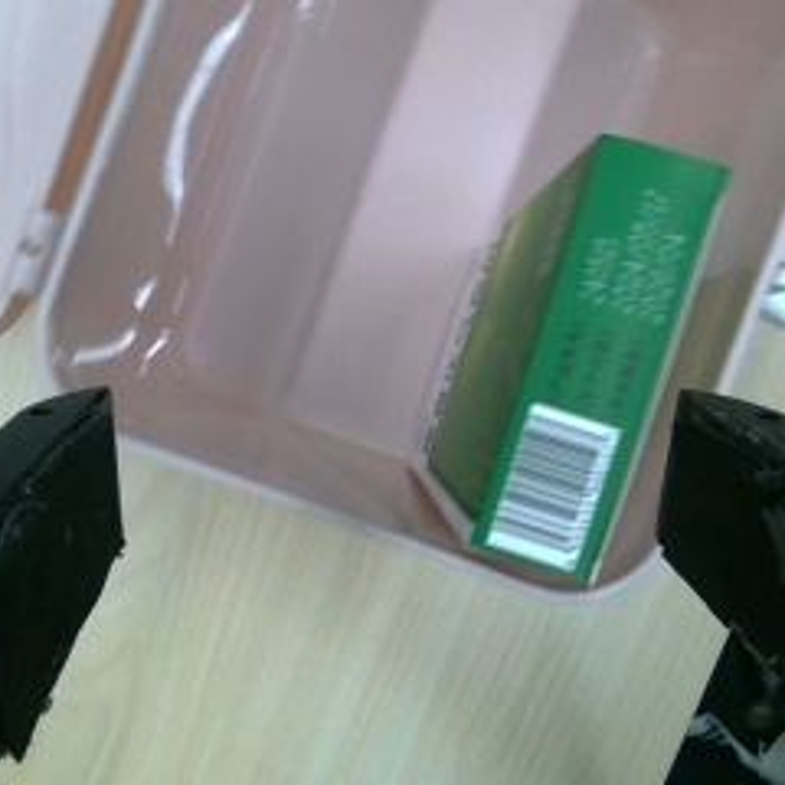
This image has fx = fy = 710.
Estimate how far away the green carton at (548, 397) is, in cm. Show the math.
Actual size ~ 9.2 cm
Edge pixels: (492, 553), (641, 141)
Size in the image = sqrt((641 - 492)**2 + (553 - 141)**2) = 438 px
Depth = focal length * actual size / size in the image = 710 * 9.2 / 438 = 14.9 cm
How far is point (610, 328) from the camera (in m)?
0.150
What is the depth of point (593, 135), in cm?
28.6
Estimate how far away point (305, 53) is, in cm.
28.5
